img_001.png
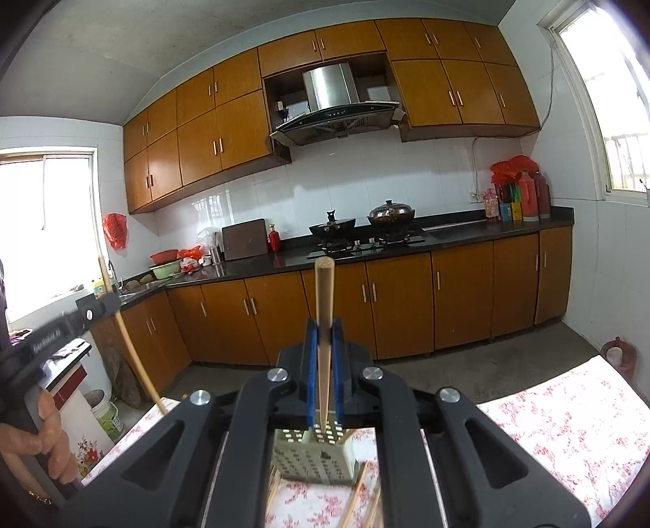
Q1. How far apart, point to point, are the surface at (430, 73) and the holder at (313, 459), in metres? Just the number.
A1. 1.92

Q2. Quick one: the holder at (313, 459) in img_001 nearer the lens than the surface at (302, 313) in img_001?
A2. yes

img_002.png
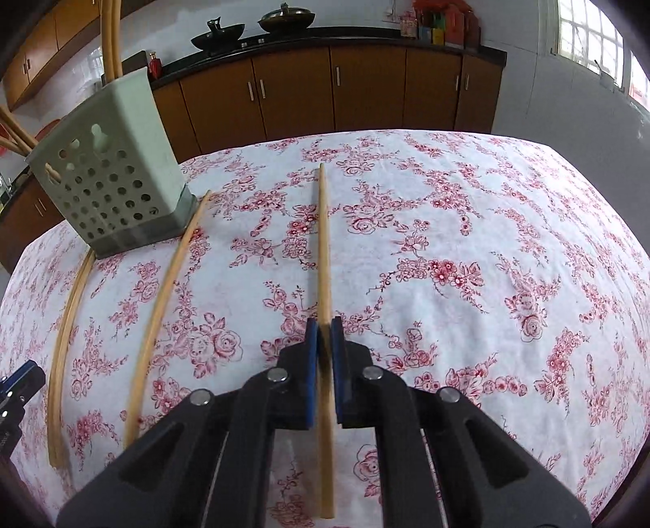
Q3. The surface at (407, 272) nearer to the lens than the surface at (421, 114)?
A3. yes

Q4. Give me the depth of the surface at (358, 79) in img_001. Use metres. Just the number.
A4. 1.58

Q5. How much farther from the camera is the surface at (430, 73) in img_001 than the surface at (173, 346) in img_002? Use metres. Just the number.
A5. 1.05

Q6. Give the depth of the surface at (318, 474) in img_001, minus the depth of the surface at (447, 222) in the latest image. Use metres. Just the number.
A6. 0.11

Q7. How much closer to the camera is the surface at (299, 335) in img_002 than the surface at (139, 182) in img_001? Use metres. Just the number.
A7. 1.59

